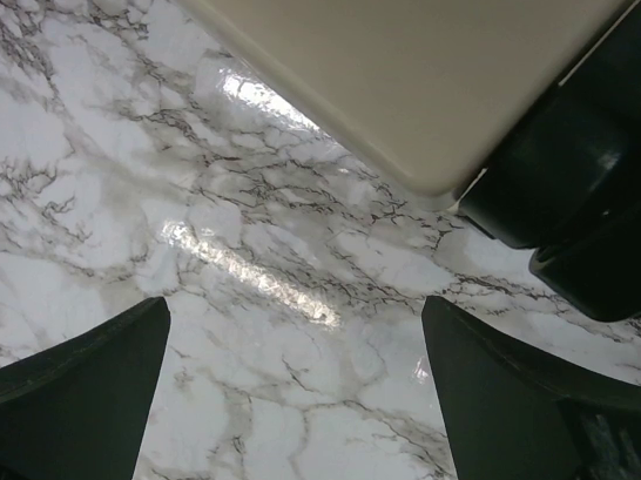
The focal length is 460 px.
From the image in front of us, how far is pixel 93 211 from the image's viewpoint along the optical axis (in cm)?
34.8

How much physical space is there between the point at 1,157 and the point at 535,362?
0.42m

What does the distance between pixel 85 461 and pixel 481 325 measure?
95 millimetres

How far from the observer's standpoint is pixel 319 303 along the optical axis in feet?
0.98

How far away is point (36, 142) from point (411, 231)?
0.30m

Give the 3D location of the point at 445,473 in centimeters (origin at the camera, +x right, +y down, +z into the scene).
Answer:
(7.7, 14.5, 28.3)

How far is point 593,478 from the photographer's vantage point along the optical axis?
0.199ft

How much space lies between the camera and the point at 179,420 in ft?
1.10

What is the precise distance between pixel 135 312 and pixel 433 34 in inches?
4.25

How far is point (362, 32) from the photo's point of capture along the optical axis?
2.03 inches

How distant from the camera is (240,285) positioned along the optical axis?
0.32 m

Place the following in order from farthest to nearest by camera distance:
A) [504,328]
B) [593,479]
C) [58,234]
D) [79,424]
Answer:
[58,234]
[504,328]
[79,424]
[593,479]

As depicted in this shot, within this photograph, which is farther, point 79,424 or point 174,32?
point 174,32

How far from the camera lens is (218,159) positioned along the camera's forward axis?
0.32m

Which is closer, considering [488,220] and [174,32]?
[488,220]

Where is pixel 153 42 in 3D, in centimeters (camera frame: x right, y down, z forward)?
(-11.9, -14.0, 32.5)

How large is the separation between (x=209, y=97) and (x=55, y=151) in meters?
0.14

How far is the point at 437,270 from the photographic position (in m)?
0.28

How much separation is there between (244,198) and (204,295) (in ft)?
0.24

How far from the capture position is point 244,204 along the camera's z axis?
12.25 inches

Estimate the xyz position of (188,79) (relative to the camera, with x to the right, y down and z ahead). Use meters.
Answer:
(-0.092, -0.111, 0.318)

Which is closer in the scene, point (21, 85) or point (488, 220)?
point (488, 220)

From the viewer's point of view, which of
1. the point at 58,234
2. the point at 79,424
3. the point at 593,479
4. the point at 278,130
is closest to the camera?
the point at 593,479
